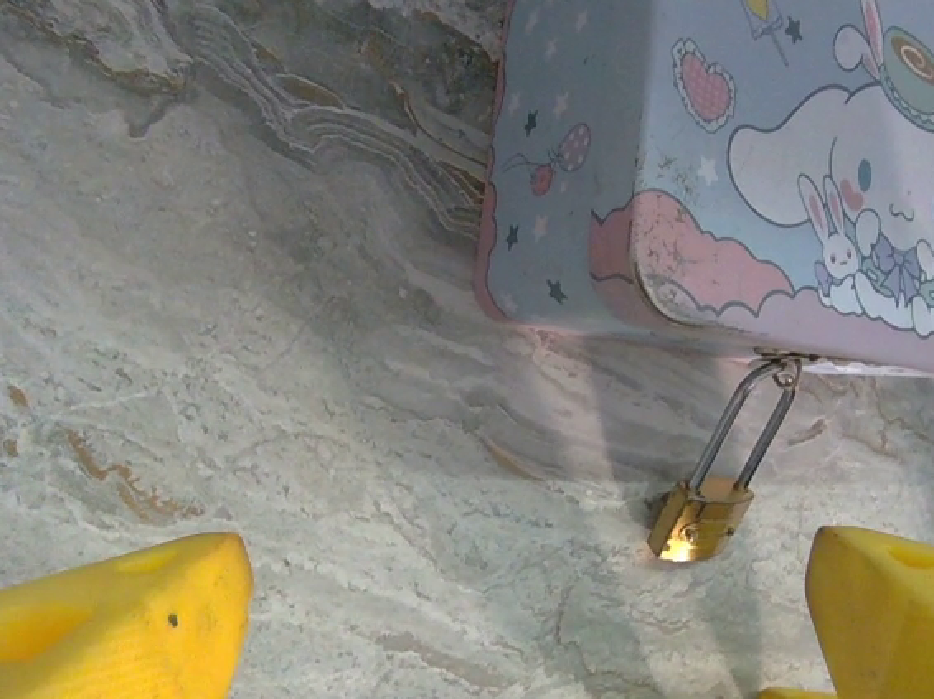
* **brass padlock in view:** 1
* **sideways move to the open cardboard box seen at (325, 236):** open cardboard box not visible
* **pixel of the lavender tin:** (641, 126)
